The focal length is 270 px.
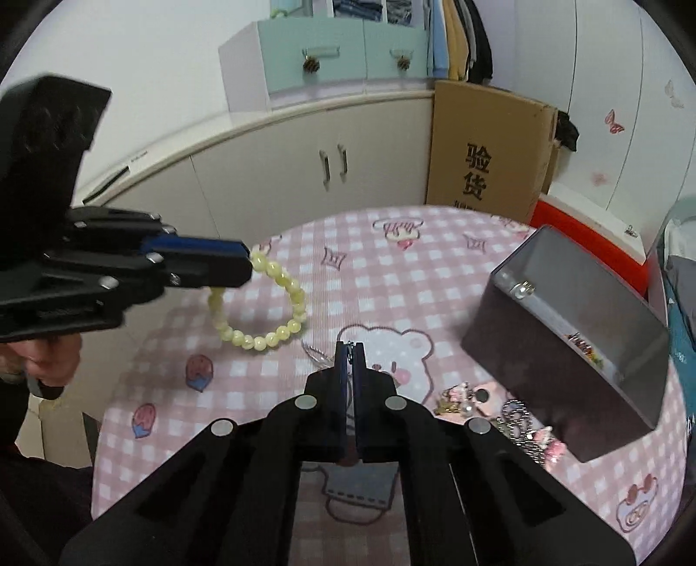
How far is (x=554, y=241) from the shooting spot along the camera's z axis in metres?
0.156

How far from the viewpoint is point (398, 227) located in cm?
27.3

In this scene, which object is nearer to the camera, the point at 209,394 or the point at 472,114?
the point at 209,394

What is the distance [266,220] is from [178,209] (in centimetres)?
25.2

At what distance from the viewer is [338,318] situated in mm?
200

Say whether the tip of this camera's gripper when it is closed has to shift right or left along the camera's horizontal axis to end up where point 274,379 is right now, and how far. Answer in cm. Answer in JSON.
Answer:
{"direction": "left", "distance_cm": 4.9}

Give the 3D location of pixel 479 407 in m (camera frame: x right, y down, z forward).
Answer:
(0.083, 0.078, 0.141)

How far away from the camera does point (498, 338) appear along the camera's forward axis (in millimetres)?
138

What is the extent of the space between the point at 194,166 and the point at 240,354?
512mm

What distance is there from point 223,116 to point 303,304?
93.4 centimetres

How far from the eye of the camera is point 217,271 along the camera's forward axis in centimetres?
11.8

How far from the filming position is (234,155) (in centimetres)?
54.0

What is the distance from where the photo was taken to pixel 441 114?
2.701 ft

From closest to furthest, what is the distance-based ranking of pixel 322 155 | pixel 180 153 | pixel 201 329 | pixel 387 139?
1. pixel 201 329
2. pixel 180 153
3. pixel 322 155
4. pixel 387 139

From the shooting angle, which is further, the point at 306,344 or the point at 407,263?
the point at 407,263

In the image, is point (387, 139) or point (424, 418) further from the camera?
point (387, 139)

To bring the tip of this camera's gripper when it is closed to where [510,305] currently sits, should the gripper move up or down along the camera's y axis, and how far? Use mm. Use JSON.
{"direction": "up", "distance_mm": 25}

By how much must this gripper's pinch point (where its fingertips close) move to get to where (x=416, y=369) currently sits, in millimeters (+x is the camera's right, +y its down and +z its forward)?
(45, 20, 37)

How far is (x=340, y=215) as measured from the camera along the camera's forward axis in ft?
0.969

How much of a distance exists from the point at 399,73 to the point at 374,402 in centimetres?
111.0

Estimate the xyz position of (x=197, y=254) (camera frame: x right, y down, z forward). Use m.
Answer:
(-0.069, -0.014, 0.109)

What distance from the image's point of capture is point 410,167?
38.43 inches

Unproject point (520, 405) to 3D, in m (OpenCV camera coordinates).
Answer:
(0.114, 0.080, 0.136)

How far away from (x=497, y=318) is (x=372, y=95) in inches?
32.89

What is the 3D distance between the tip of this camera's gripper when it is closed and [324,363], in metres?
0.051

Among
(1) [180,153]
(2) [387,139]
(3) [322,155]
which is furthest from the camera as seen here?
(2) [387,139]

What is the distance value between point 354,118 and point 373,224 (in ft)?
1.953
